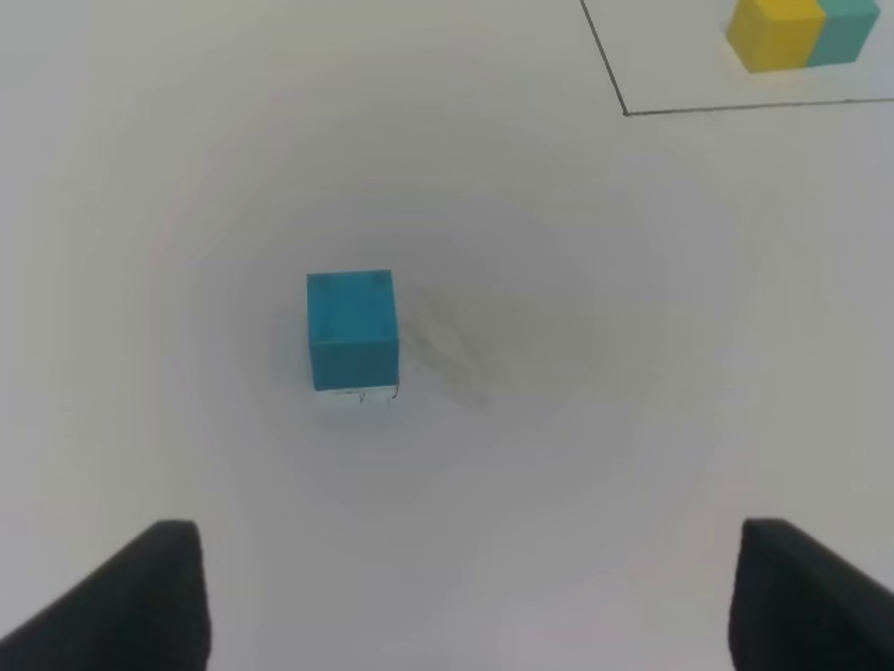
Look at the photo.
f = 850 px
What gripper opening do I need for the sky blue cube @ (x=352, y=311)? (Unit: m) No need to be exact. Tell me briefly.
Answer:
Roughly 0.04m.
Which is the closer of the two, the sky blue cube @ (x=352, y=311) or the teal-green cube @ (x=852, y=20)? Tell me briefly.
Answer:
The sky blue cube is closer to the camera.
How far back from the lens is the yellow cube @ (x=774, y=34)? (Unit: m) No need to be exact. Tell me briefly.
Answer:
I'd estimate 0.52m.
